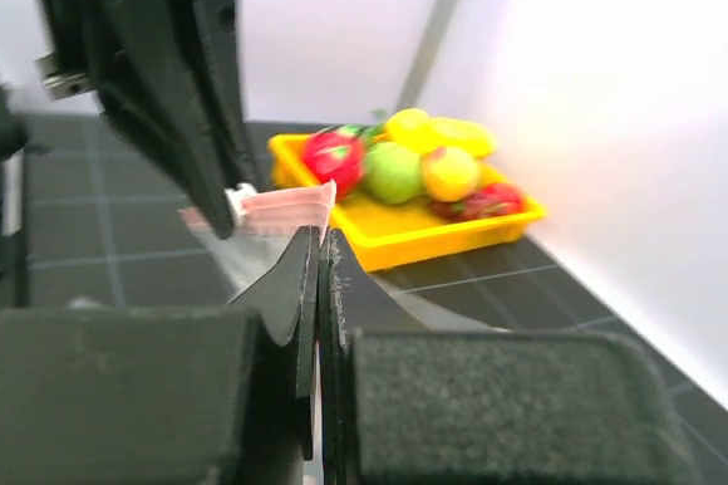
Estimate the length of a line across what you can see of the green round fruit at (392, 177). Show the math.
Actual size ≈ 9.0 cm
Opposite edges: (392, 142), (392, 204)
Apparent size = 204 - 142 = 62 px
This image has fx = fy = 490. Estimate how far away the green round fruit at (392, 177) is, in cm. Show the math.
Depth = focal length × actual size / apparent size = 490 × 9.0 / 62 = 71.1 cm
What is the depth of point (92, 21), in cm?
16.8
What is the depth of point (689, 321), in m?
0.62
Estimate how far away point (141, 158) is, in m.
0.67
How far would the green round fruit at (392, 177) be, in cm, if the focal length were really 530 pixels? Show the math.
Depth = focal length × actual size / apparent size = 530 × 9.0 / 62 = 76.9 cm
